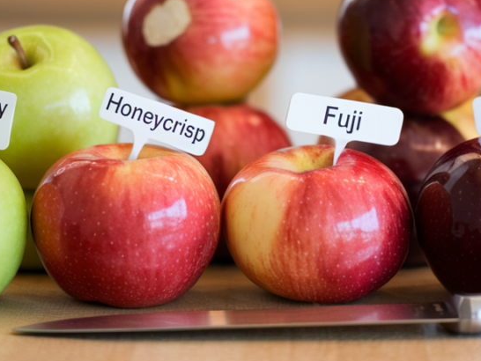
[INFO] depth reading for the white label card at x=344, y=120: 0.610 m
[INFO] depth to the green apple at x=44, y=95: 0.633 m
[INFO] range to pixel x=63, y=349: 0.555 m
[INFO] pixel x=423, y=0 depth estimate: 0.654 m
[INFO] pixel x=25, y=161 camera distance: 0.638 m
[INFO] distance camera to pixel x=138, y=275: 0.586 m
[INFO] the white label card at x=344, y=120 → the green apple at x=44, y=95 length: 0.135 m
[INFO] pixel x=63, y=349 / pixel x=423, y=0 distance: 0.230 m
